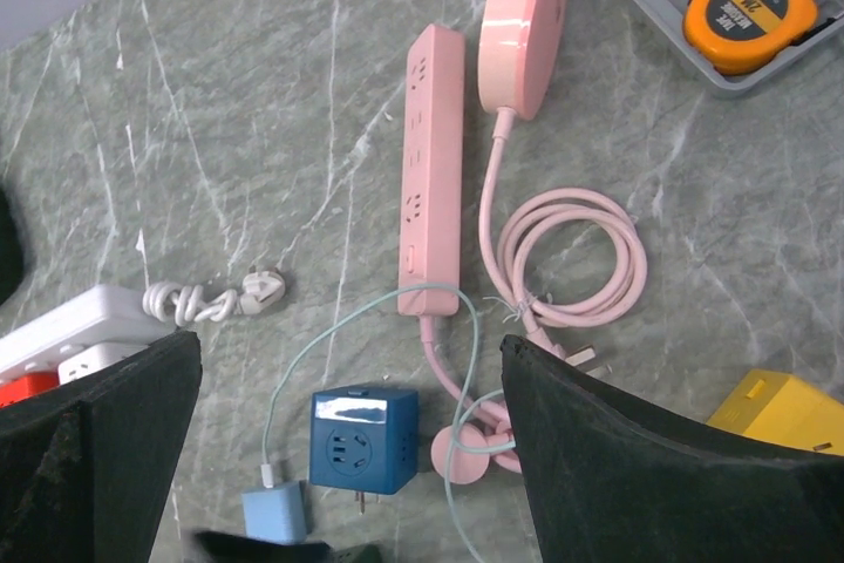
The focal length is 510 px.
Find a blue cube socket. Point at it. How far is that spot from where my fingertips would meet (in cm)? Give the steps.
Where the fingertips would meet: at (348, 343), depth ~ 14.9 cm
Blue cube socket: at (363, 416), depth ~ 32.0 cm
Forward = object depth - fingertip depth = 32.0 - 14.9 = 17.1 cm
Right of the fingertips ~ 0.3 cm
Down from the fingertips ~ 6.8 cm
Total distance = sqrt(forward**2 + right**2 + down**2) = sqrt(17.1**2 + 0.3**2 + 6.8**2) = 18.4 cm
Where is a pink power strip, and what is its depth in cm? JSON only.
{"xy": [436, 55], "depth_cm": 34.7}
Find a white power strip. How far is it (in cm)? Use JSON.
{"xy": [101, 317], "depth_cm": 38.4}
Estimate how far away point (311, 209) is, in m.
0.420
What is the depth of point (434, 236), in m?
0.333
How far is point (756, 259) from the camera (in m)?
0.306
